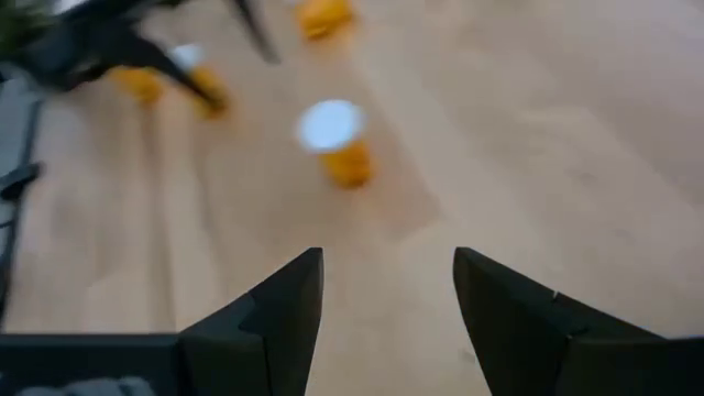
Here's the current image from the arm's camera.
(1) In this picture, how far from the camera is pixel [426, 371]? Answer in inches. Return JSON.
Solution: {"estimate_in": 8.9}
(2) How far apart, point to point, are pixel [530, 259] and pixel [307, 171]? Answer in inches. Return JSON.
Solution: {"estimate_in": 7.7}
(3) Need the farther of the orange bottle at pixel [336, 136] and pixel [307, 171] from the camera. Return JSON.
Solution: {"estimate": "pixel [307, 171]"}
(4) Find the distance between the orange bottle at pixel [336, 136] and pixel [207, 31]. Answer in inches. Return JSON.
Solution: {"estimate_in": 13.9}
